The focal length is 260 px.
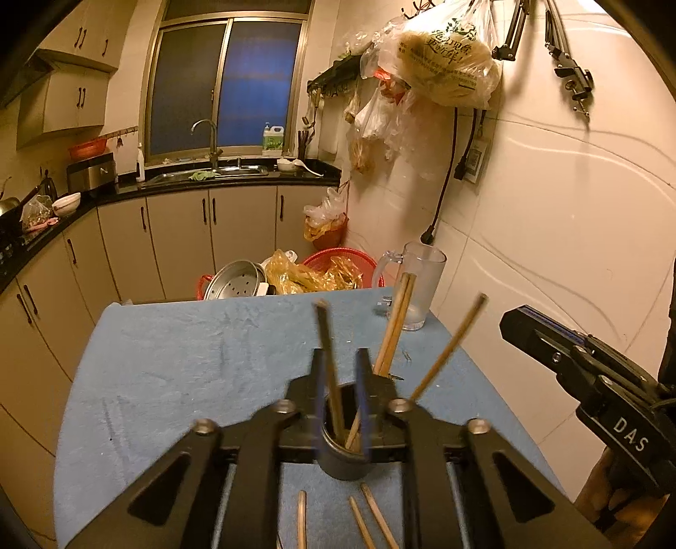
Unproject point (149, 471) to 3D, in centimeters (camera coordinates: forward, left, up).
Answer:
(4.3, 5.1, -4.9)

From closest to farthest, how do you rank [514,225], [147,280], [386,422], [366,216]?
[386,422], [514,225], [366,216], [147,280]

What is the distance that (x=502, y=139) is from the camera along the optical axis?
401 mm

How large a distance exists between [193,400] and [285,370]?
144 millimetres

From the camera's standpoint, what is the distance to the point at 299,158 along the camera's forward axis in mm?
1610

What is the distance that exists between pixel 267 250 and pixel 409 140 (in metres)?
1.075

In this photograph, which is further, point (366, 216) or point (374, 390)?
point (366, 216)

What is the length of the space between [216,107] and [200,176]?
72.9 centimetres

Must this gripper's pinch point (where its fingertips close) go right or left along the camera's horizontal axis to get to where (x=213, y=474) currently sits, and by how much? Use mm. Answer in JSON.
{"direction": "left", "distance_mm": 33}

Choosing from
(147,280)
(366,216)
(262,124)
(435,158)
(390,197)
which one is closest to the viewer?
(435,158)

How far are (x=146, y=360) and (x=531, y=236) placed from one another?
0.711 m

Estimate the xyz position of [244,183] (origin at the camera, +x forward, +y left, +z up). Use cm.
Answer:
(118.7, 47.2, 54.2)

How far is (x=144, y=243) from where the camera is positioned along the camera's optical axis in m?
1.151

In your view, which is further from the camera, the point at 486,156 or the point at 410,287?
the point at 486,156

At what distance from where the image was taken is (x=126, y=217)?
1.022 m

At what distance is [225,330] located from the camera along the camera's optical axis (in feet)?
1.349

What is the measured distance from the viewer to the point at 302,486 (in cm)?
22.5

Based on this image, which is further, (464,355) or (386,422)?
(464,355)

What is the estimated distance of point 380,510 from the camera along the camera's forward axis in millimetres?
207

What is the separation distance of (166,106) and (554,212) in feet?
7.099

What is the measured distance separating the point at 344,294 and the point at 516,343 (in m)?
0.445

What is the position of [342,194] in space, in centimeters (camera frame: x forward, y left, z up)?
(129.8, -2.3, 49.9)

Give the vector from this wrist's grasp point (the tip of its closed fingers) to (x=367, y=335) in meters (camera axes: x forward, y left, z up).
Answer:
(0.324, -0.053, -0.045)

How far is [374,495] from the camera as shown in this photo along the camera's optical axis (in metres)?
0.223

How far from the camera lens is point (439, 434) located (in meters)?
0.063

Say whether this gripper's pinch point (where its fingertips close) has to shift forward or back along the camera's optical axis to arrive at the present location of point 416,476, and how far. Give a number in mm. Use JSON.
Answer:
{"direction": "back", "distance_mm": 81}

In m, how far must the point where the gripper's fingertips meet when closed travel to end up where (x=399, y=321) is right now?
0.121
